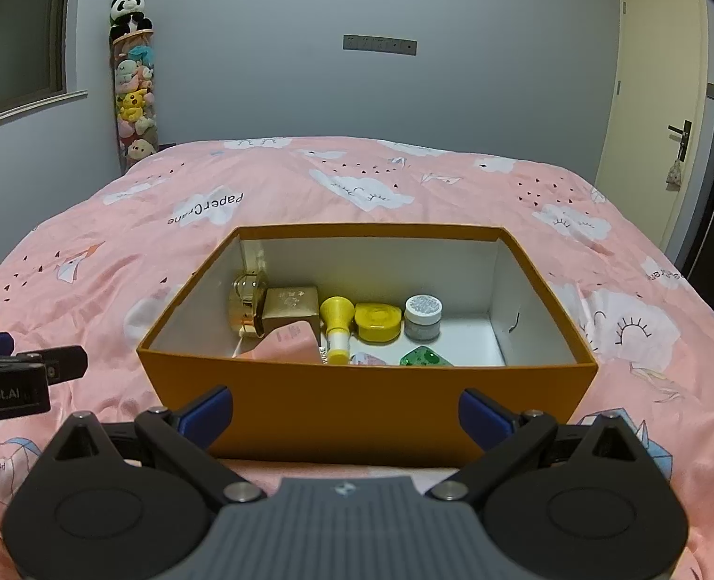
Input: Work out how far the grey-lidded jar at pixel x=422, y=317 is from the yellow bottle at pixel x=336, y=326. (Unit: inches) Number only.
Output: 3.5
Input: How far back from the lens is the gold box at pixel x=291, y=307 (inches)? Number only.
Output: 14.2
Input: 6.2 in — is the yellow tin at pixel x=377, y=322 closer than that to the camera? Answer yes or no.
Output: no
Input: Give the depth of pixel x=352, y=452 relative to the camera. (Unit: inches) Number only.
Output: 8.6
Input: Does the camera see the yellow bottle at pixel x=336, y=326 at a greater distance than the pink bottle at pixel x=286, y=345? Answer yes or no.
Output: yes
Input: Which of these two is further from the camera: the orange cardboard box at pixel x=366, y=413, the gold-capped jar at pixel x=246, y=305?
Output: gold-capped jar
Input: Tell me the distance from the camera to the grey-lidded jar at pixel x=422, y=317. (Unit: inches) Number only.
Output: 14.2
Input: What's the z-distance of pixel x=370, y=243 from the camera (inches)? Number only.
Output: 14.6
